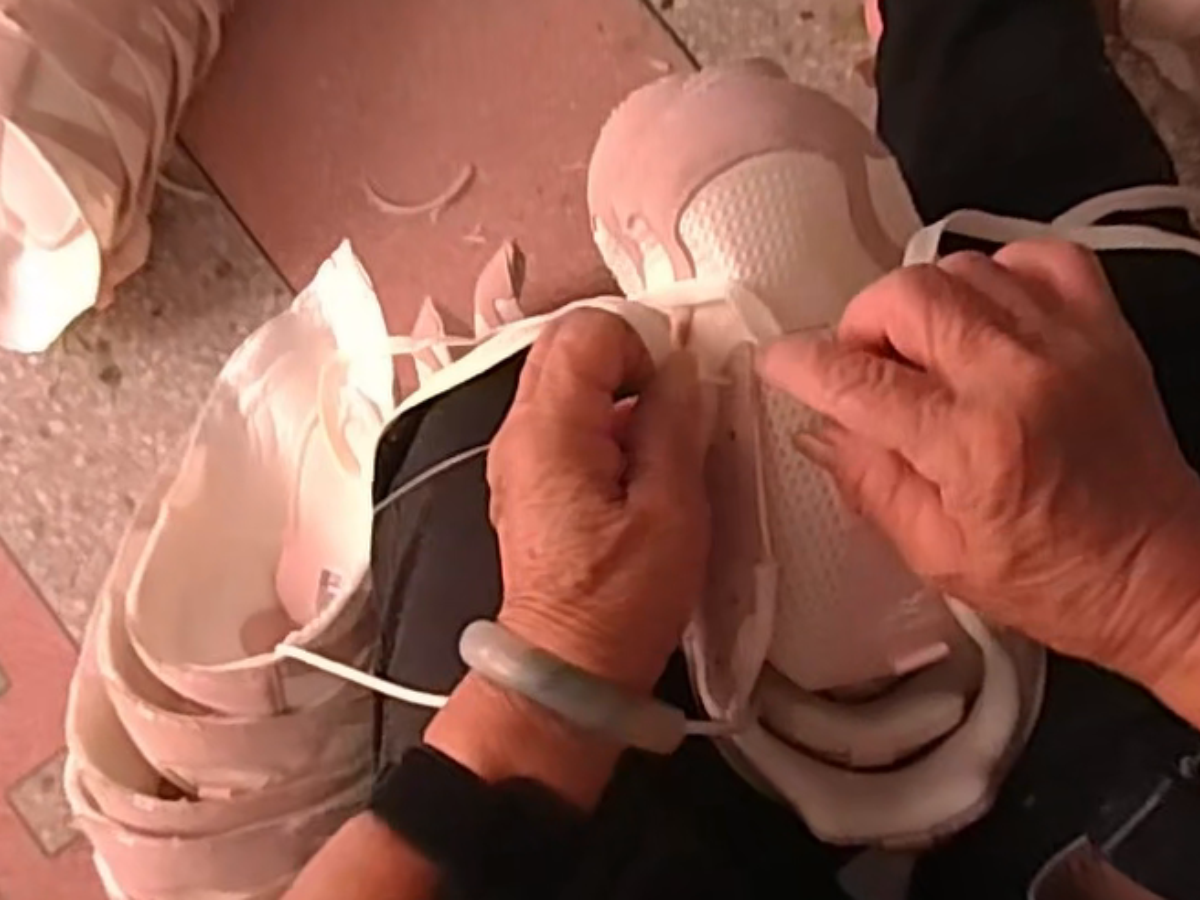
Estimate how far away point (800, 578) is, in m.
0.319
